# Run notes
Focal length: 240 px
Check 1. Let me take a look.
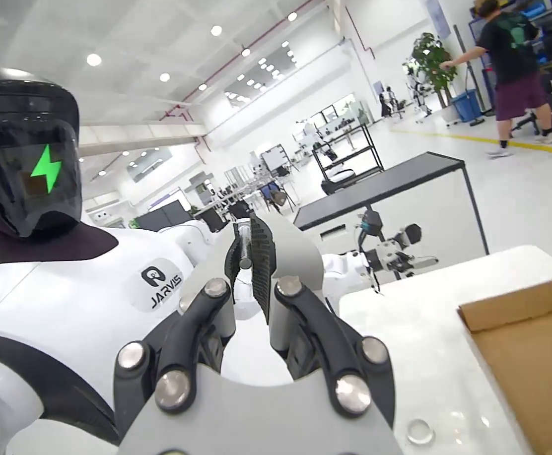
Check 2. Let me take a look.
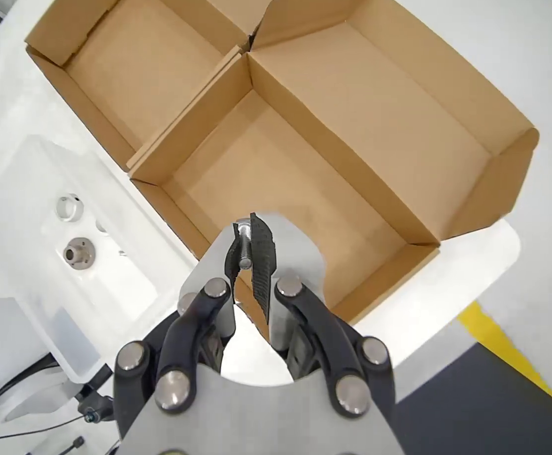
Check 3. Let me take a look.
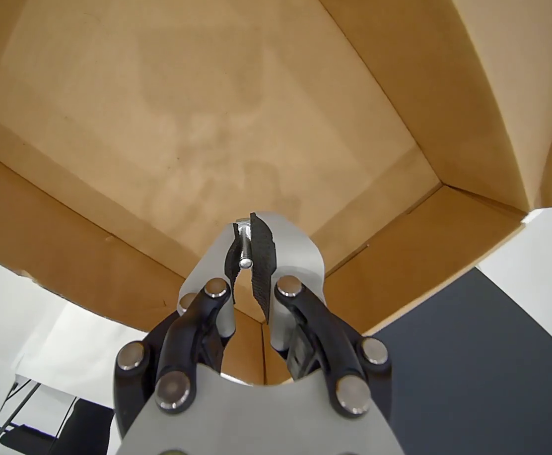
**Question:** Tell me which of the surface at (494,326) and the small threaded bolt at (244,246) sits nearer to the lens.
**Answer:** Closer: the small threaded bolt at (244,246)

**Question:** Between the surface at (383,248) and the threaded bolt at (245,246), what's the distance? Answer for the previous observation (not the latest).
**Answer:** It's about 0.25 metres.

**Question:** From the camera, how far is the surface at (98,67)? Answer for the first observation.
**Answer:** Around 3.80 metres.

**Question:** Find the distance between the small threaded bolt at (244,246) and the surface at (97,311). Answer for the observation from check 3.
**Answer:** ~0.09 metres

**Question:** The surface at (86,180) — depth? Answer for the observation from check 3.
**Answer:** Somewhere near 0.15 metres.

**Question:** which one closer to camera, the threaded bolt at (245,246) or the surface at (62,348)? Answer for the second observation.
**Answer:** That's the threaded bolt at (245,246).

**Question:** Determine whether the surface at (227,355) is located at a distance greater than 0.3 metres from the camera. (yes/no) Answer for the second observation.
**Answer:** Yes

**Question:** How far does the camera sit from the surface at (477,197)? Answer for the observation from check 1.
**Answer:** That's 2.17 metres.

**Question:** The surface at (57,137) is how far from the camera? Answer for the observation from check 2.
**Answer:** 0.39 metres.

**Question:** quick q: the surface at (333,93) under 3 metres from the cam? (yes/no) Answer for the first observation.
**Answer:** No

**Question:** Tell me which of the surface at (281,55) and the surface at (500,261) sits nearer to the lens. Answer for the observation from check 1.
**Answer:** Should be the surface at (500,261).

